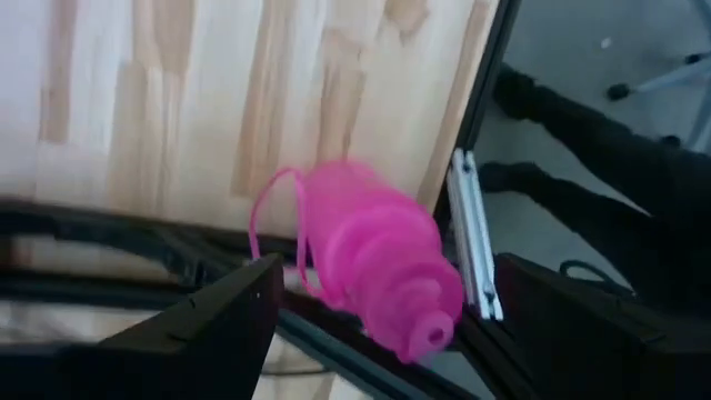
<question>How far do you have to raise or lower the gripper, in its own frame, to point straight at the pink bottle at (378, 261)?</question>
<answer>3 cm down</answer>
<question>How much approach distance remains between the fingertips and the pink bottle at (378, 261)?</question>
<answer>5 cm</answer>
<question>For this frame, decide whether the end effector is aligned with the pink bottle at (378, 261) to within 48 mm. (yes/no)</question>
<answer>Yes</answer>
